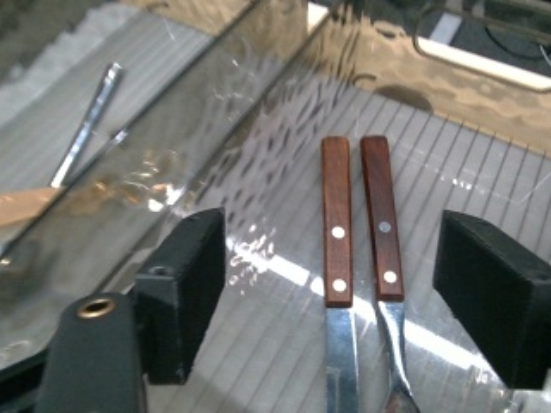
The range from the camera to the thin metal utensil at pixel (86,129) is twenty-five centimetres.
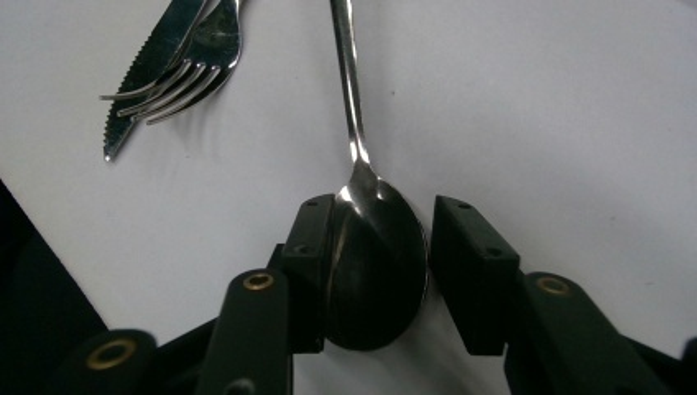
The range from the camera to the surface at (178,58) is fourteen centimetres.
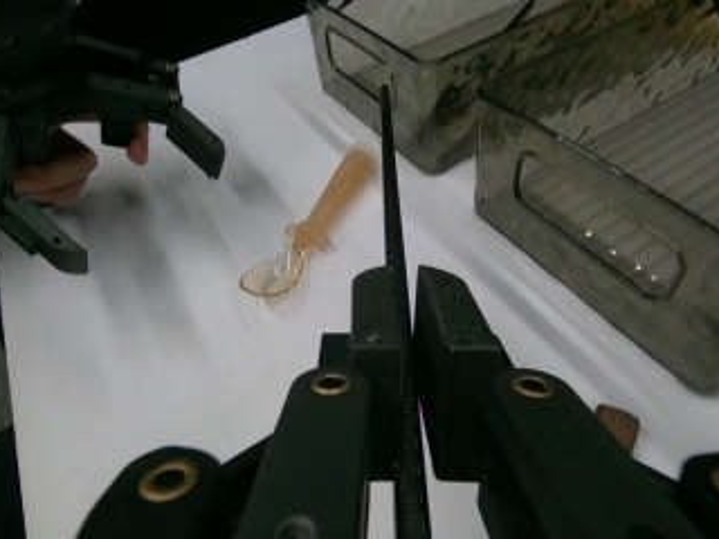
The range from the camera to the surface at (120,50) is twenty-six centimetres.
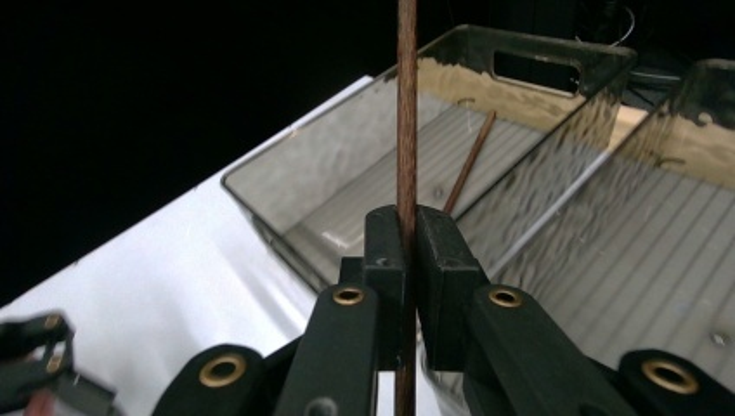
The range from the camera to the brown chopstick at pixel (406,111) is ten centimetres.
